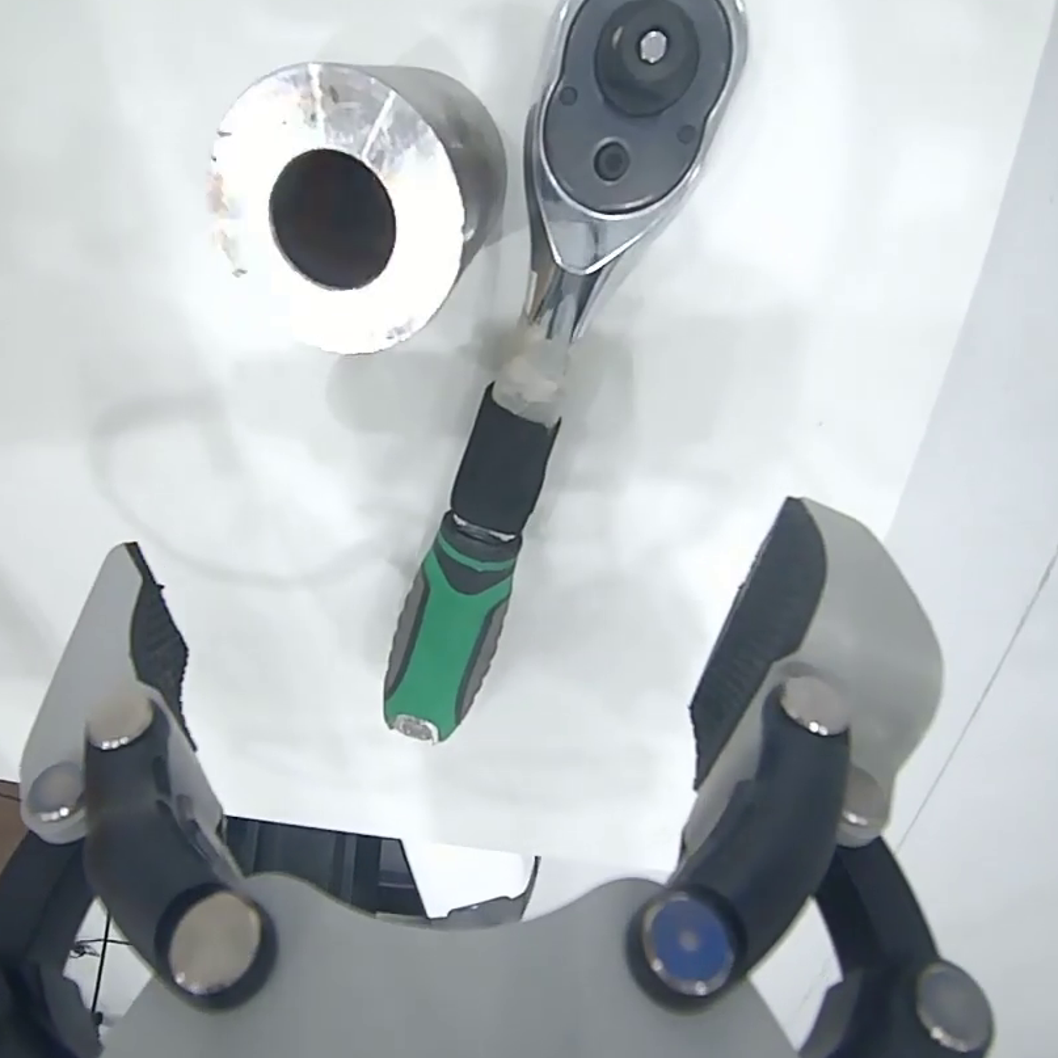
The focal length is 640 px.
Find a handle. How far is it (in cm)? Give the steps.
Location: (462, 591)
Edges: (401, 613), (495, 647)
Span in pixels = √((495 − 401)² + (647 − 613)²) = 100 px
True span ≈ 2.7 cm
Depth = focal length × true span ÷ span in pixels = 640 × 2.7 ÷ 100 = 17.3 cm
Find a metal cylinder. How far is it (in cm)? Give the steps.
Location: (357, 188)
Edges: (347, 353), (364, 66)
Span in pixels = √((364 − 347)² + (353 − 66)²) = 288 px
True span ≈ 4.1 cm
Depth = focal length × true span ÷ span in pixels = 640 × 4.1 ÷ 288 = 9.1 cm
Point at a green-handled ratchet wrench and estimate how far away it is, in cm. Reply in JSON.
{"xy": [648, 43], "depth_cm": 9.3}
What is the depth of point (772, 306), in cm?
13.8
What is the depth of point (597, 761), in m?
0.235
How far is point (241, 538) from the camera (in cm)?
20.3
